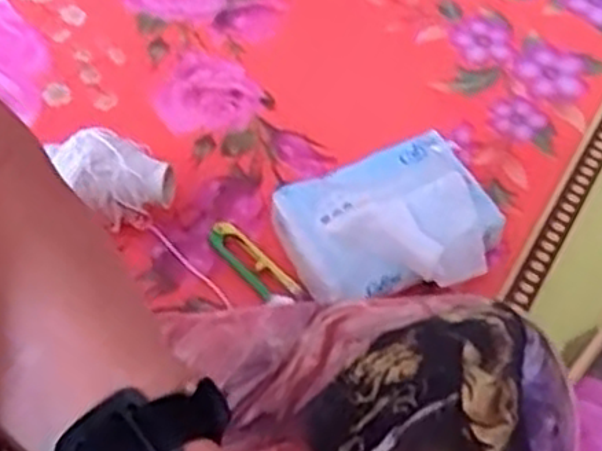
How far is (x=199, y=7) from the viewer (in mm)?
789

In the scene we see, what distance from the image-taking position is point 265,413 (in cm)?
42.9

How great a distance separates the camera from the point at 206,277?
0.637 metres

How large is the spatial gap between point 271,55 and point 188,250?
202 millimetres

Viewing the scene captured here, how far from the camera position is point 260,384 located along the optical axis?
438 mm

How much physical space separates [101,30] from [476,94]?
12.50 inches

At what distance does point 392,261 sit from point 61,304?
305 mm

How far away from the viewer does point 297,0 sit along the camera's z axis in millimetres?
798

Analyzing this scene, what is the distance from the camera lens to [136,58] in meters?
0.755

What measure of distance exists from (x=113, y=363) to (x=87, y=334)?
0.014m

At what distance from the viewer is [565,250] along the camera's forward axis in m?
0.683

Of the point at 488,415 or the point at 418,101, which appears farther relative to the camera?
the point at 418,101

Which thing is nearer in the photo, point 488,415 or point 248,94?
point 488,415

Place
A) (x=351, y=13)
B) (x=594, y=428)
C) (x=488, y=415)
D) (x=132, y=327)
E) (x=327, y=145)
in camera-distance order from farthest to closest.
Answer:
1. (x=351, y=13)
2. (x=327, y=145)
3. (x=594, y=428)
4. (x=488, y=415)
5. (x=132, y=327)

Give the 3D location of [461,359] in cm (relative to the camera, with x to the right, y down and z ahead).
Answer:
(7.8, 6.6, 43.9)

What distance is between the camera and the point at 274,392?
433mm

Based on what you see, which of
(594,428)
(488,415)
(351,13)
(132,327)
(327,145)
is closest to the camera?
(132,327)

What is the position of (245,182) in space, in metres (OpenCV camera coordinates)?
(-0.042, -0.033, 0.685)

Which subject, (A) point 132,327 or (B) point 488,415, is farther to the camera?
(B) point 488,415

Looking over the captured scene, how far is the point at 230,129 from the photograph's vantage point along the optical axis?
0.714m

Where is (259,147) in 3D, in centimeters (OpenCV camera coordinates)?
(-3.2, -6.0, 70.5)

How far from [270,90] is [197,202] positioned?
123mm

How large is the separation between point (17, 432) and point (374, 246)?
31.0 centimetres
